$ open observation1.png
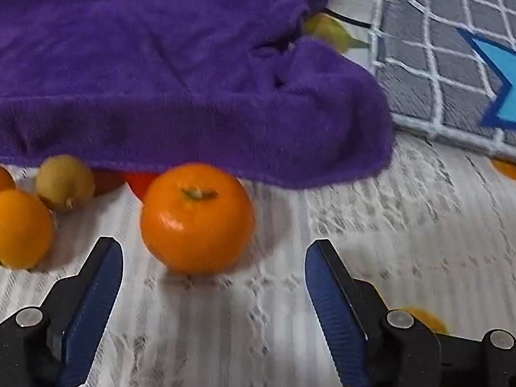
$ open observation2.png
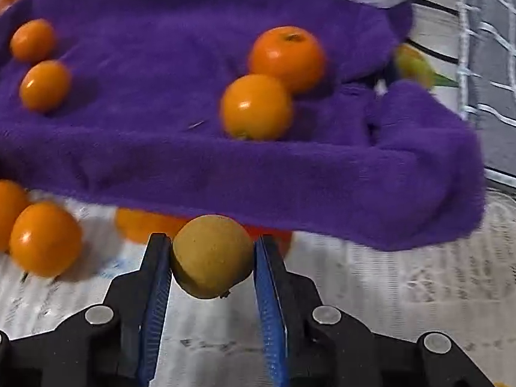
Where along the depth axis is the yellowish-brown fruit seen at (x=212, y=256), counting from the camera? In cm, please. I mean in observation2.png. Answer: Approximately 10.3 centimetres.
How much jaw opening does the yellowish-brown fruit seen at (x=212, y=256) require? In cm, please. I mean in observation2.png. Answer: Approximately 2.5 centimetres.
